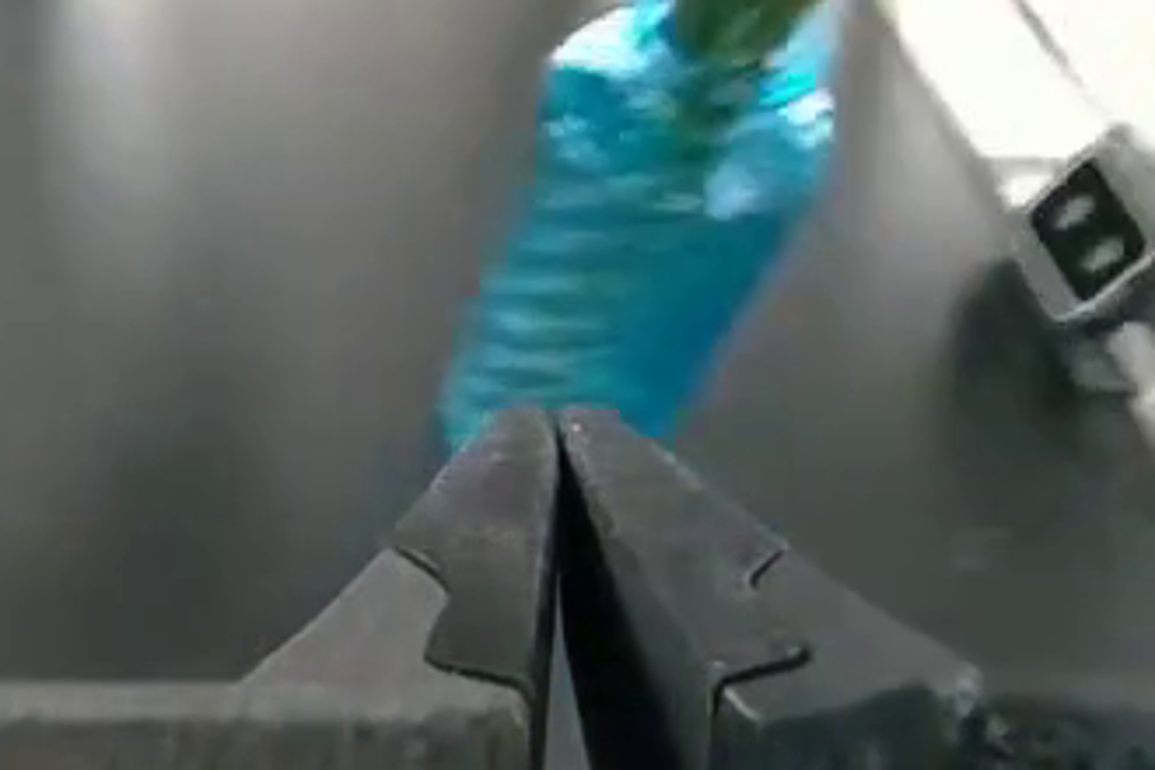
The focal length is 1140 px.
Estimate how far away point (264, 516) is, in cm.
26.2
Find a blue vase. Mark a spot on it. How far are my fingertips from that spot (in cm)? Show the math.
Where the fingertips would meet: pixel (564, 463), depth ≈ 11.0 cm
Blue vase: pixel (680, 138), depth ≈ 18.5 cm
Ahead = object depth − fingertip depth = 18.5 − 11.0 = 7.5 cm
Right of the fingertips ≈ 2.6 cm
Down from the fingertips ≈ -4.0 cm
Distance = √(ahead² + right² + down²) = √(7.5² + 2.6² + (-4.0)²) = 8.9 cm
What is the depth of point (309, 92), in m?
0.359
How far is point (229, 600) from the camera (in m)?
0.247
